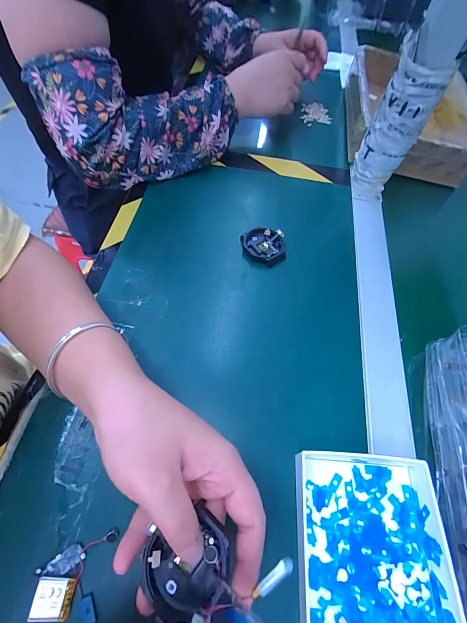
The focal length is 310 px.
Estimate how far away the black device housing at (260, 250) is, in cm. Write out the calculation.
Endpoints: (241, 246), (285, 246)
True size ≈ 5.3 cm
Size in pixels = 285 - 241 = 44 px
Distance from the camera = focal length × true size / size in pixels = 310 × 5.3 / 44 = 37.3 cm
